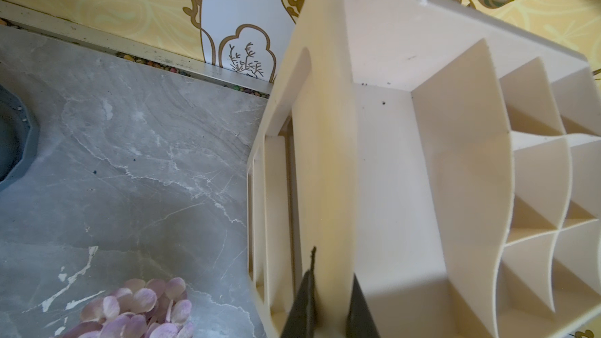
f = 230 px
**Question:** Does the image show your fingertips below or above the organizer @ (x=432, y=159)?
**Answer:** below

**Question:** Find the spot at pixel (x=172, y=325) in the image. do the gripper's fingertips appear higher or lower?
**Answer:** higher

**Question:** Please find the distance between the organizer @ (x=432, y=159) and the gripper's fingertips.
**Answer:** 0.140 meters

